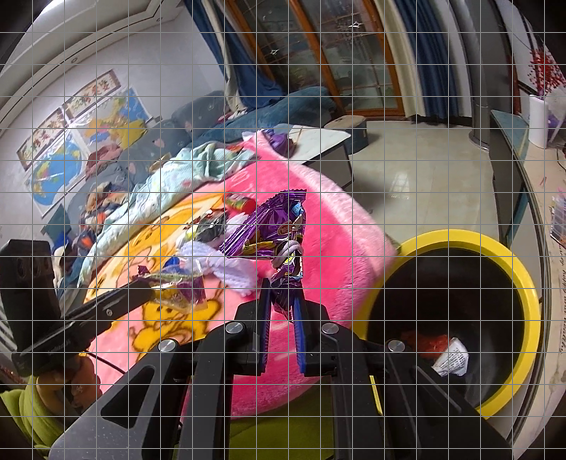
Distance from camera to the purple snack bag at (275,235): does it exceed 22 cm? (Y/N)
N
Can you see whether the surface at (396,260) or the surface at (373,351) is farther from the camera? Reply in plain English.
I'd go with the surface at (396,260).
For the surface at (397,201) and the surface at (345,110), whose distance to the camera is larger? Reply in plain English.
I'd go with the surface at (345,110).
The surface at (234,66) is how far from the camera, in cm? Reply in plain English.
203 cm or so.
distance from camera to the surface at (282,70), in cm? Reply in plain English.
Approximately 220 cm.
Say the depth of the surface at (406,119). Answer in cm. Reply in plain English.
About 164 cm.
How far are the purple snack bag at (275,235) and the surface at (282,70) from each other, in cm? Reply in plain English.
293 cm
